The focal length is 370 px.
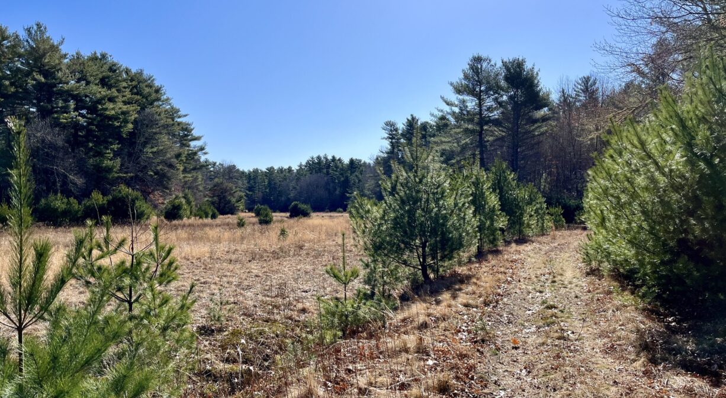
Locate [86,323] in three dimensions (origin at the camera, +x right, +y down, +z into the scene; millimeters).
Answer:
(-1436, 645, 1911)

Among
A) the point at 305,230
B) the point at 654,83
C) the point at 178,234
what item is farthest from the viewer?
the point at 305,230

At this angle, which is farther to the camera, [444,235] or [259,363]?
[444,235]

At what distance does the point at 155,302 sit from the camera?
152 inches

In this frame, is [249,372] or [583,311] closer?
[249,372]

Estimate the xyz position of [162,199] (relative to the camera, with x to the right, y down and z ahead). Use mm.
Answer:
(-17379, 77, 31875)

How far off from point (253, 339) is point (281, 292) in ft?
9.46

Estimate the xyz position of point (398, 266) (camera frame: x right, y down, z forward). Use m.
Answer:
(0.84, 1.60, 8.74)

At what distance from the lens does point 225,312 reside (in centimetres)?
683

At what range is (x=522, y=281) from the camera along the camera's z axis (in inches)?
331

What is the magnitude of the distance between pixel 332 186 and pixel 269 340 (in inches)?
2301

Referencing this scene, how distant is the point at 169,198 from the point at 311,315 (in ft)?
95.6

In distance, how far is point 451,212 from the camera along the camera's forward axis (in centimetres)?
865

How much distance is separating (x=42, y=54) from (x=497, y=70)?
1215 inches

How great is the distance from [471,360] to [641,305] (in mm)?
2796

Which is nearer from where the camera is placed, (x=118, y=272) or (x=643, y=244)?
(x=118, y=272)

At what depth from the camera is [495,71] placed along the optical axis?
28.3m

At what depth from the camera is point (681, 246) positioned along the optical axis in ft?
14.5

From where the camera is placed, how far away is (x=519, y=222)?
15.2 meters

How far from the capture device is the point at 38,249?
1.82 meters

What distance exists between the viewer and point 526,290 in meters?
7.57

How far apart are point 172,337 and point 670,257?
227 inches

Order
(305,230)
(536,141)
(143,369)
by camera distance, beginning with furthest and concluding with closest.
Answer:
1. (536,141)
2. (305,230)
3. (143,369)
